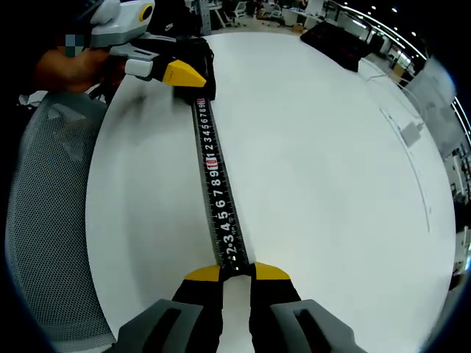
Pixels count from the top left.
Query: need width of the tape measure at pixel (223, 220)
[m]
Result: It's about 0.022 m across.
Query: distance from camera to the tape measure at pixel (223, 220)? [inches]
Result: Roughly 4.7 in from the viewpoint.
